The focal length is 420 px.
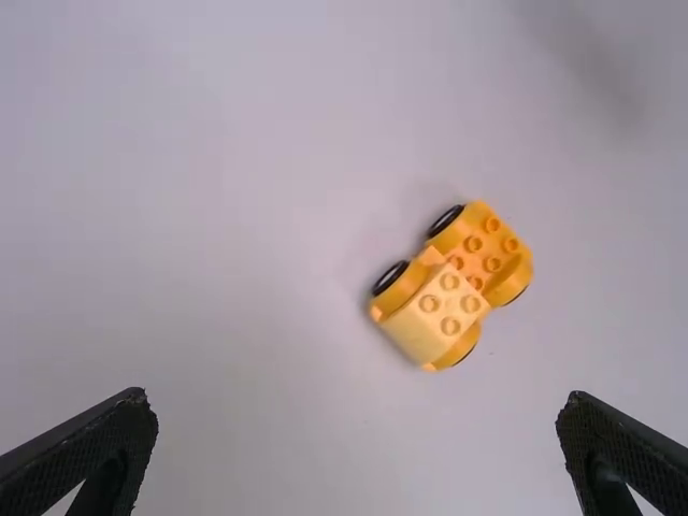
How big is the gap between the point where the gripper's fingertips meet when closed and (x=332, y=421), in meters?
0.156

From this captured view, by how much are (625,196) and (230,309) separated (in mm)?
270

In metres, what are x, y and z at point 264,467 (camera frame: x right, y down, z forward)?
(-0.049, 0.113, 0.231)

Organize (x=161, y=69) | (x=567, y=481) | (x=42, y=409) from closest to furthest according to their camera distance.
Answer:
(x=42, y=409)
(x=161, y=69)
(x=567, y=481)

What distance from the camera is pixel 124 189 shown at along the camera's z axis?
0.231 metres

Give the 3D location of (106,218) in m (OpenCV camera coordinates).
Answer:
(-0.135, -0.024, 0.228)

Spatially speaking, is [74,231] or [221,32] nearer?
[74,231]

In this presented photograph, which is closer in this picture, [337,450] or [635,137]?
[337,450]

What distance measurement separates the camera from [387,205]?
25.6 cm

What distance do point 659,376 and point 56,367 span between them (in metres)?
0.367

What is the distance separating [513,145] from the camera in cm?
27.5

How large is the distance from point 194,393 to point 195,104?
16.4 centimetres

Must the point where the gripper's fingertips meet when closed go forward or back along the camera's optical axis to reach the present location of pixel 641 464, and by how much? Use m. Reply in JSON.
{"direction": "back", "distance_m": 0.026}

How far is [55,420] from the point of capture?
0.215 m

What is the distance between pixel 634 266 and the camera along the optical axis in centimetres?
28.3

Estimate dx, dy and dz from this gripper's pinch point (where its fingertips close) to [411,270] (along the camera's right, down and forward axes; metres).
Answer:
(0.031, -0.030, 0.132)

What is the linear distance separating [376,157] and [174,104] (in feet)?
0.398

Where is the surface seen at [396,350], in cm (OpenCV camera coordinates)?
(2.5, 5.3, 24.9)

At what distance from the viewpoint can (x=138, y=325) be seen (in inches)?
8.89

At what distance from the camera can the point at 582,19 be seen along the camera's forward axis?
0.292 m

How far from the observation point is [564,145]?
0.281 m

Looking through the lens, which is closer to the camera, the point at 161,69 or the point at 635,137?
the point at 161,69

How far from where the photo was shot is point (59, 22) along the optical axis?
23.3 cm

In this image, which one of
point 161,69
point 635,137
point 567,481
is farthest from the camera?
point 635,137

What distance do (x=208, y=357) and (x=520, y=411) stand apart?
19.1cm

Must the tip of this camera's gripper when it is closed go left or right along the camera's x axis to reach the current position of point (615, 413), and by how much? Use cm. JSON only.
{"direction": "right", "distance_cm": 4.9}

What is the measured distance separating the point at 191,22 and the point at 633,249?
31.9 cm
